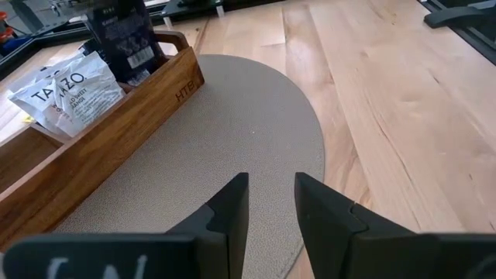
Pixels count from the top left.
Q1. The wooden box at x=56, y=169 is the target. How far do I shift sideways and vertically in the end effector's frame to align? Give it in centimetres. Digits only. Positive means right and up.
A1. -15.8, -2.9

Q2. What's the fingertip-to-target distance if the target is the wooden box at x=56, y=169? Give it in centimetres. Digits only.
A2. 17.6

